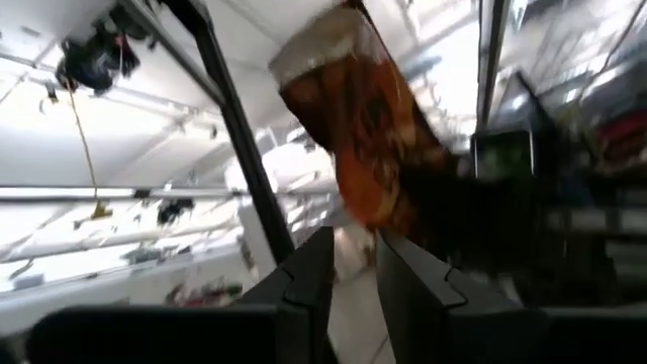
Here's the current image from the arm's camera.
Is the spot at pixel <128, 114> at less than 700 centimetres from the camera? yep
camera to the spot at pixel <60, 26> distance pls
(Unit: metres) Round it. About 1.87 metres.
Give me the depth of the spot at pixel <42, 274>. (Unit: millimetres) Approximately 4175 millimetres.
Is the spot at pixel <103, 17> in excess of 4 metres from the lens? nope
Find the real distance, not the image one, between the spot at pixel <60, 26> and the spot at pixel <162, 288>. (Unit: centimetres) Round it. It's about 407 centimetres.
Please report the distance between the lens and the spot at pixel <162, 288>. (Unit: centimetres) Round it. Its depth is about 495 centimetres.
